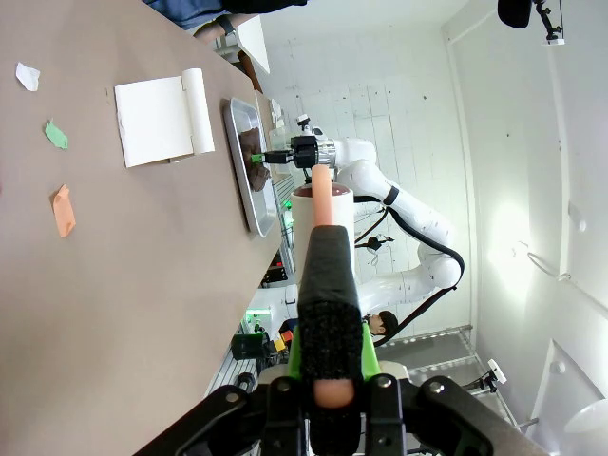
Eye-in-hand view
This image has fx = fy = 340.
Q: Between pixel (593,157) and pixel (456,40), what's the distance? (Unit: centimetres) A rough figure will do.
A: 219 cm
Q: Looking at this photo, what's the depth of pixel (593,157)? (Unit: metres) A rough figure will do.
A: 1.49 m or so.
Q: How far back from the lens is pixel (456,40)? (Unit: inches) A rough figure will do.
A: Around 118 in.
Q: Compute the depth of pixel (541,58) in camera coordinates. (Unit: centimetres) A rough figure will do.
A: Estimated at 174 cm.
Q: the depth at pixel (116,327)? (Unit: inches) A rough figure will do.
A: 12 in, roughly.
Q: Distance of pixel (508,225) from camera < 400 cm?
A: yes
